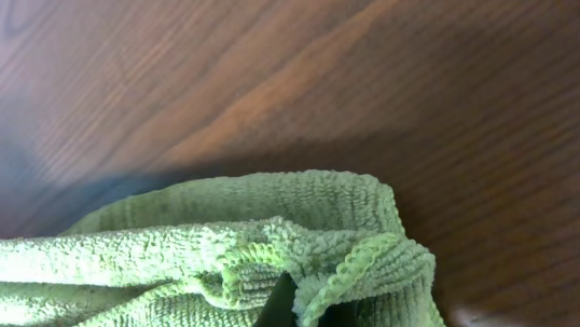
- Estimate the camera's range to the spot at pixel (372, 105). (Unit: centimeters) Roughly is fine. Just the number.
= 13
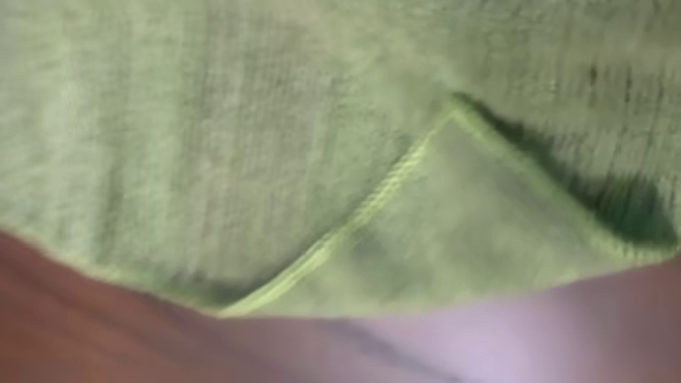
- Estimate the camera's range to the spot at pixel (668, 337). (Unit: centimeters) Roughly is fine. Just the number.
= 14
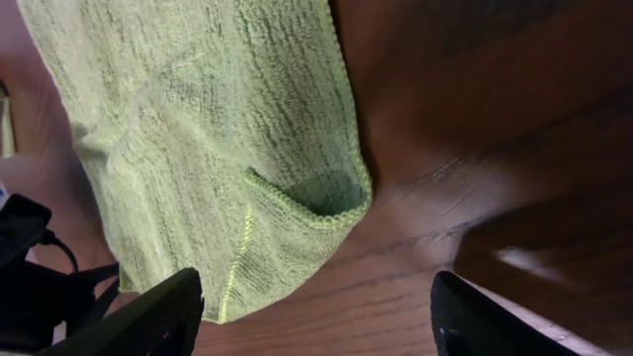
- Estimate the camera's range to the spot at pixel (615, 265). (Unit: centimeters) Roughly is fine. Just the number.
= 7
